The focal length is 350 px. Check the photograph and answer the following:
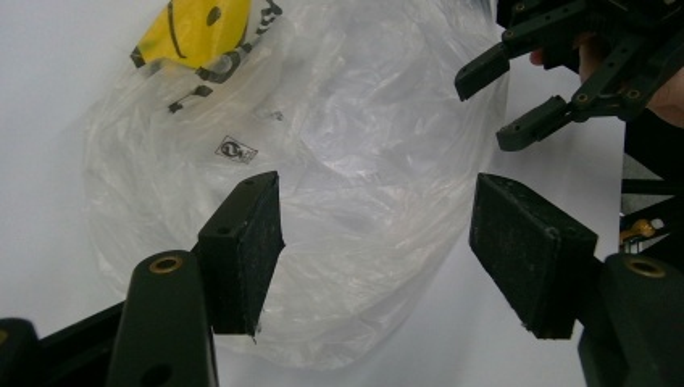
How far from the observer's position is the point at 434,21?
1.101 ft

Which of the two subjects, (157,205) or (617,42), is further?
(617,42)

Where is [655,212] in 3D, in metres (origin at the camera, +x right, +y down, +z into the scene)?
(1.154, 0.067, 1.279)

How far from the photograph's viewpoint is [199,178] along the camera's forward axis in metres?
0.196

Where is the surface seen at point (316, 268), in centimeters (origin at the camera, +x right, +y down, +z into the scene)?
(-1.5, 4.5, 21.1)

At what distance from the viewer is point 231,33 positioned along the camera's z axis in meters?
0.208

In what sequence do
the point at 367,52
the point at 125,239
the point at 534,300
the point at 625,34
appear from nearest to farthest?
1. the point at 534,300
2. the point at 125,239
3. the point at 625,34
4. the point at 367,52

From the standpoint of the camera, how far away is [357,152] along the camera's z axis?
25.7 centimetres

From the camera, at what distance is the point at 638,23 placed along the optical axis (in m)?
0.199

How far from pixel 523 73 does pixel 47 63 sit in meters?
0.403

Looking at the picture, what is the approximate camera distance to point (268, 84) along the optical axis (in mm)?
225

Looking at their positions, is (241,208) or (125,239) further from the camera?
(125,239)

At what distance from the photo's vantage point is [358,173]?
0.818 feet

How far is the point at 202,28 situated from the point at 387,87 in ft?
0.496

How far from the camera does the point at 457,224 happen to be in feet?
0.840

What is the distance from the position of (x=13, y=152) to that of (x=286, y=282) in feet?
0.545

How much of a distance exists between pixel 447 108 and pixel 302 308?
208 millimetres

